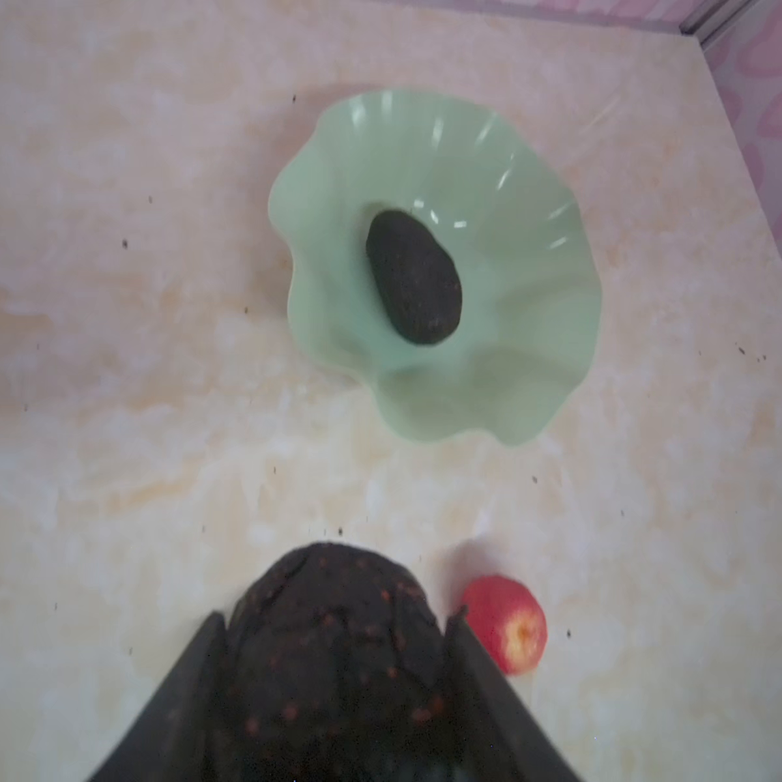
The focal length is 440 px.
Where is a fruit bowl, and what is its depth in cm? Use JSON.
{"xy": [421, 153], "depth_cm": 31.1}
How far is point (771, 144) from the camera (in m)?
0.513
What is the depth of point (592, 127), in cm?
43.0
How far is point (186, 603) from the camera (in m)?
0.250
